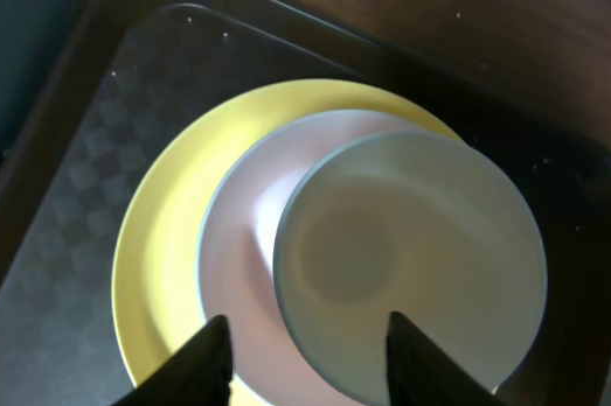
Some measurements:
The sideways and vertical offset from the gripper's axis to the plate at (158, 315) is 0.066 metres to the left and 0.046 metres down.
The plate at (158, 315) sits 0.104 metres from the gripper's fingertips.
